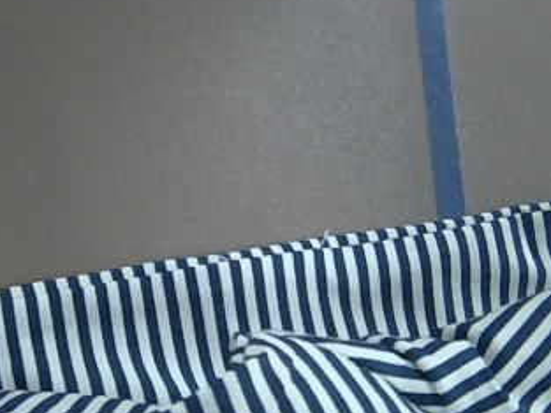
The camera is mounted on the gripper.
Does the camera see the spot at <20, 289> from a shorter distance than the spot at <303, 41>? yes
What is the Euclidean distance between the spot at <122, 43> and the spot at <155, 79>? A rough figure will do. Say it as you would aloud. sixteen millimetres
How far away does the spot at <118, 368> sit from the point where this was shot? A rough figure will do. Say it as you would aloud. two hundred sixteen millimetres
Depth to the spot at <122, 43>, please. A rough figure will do. Say it as you would aloud. two hundred fifty-nine millimetres
At what distance from the camera does the spot at <60, 130> appear? A rough figure will do. Say it as you would aloud. two hundred forty-two millimetres
The spot at <303, 41> from the spot at <20, 289>, distance? A rough figure will do. Say it as you would aloud. one hundred twenty-five millimetres
depth from camera for the spot at <155, 79>
A rough figure will do. Say it as you would aloud. two hundred fifty-seven millimetres
the depth at the spot at <388, 76>? A rough figure will do. Say it as you would aloud. two hundred eighty-one millimetres
